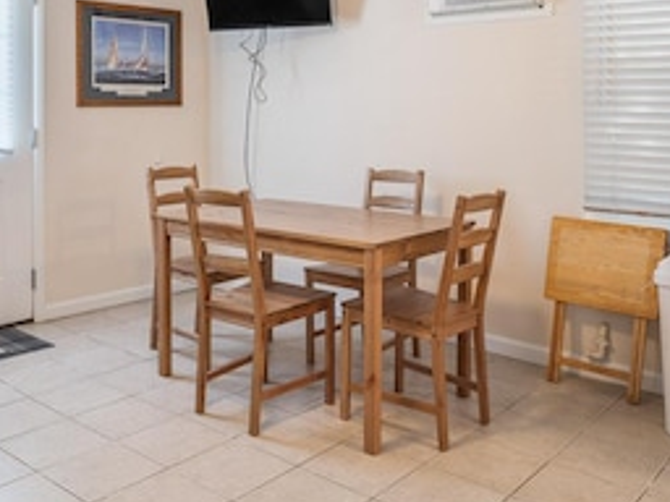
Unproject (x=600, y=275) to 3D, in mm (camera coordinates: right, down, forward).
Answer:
(1196, 85, 3456)

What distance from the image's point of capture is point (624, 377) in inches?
141

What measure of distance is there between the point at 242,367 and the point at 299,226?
0.84 meters

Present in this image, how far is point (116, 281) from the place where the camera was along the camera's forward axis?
474cm

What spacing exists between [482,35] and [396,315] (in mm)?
1697

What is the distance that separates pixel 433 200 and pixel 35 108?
239 centimetres

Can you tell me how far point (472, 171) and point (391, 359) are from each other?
1087 millimetres

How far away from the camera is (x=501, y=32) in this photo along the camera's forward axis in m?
3.71

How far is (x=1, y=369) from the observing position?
3.58m

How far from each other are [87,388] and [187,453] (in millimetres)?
822

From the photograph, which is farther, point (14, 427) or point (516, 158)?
point (516, 158)

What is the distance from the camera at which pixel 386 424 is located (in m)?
3.14

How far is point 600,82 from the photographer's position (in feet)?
11.4

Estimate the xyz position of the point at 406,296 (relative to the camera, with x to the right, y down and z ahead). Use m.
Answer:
(0.30, 0.17, 3.19)

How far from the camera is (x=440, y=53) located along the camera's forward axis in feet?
12.9

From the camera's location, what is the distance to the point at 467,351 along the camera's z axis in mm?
3447

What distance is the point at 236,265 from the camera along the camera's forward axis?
10.9ft

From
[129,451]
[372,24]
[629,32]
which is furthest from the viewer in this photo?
[372,24]

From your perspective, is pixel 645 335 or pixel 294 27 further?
pixel 294 27

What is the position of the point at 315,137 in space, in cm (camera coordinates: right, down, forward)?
(-13, -74, 457)

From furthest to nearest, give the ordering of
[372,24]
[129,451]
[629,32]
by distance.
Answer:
[372,24] → [629,32] → [129,451]

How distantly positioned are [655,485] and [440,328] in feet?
2.85

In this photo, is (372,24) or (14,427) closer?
(14,427)
